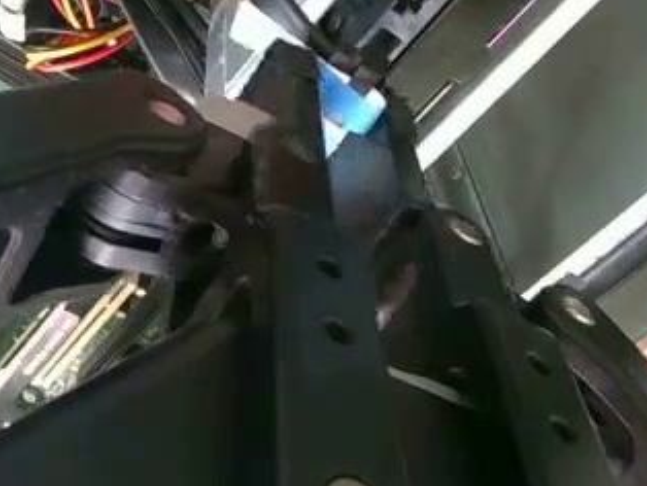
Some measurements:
How far from point (474, 268) is point (225, 330)?
1: 16.7cm
2: 2.2cm
3: 4.4cm
4: 8.5cm

3

What's the depth of point (295, 180) in this frame?
1: 7.8cm
2: 11.0cm
3: 15.6cm
4: 5.5cm

2

i need the depth for point (225, 330)
1: 8.6cm
2: 4.2cm
3: 17.9cm
4: 37.2cm

1

What's the camera's distance to point (198, 56)?
1: 6.5cm
2: 23.5cm
3: 44.6cm
4: 12.4cm

2

Is point (633, 223) or point (246, 99) the nearer one?
1: point (246, 99)
2: point (633, 223)

1

Point (633, 223) from point (198, 56), distance?
1: 3.5cm
2: 6.6cm
3: 12.7cm

3

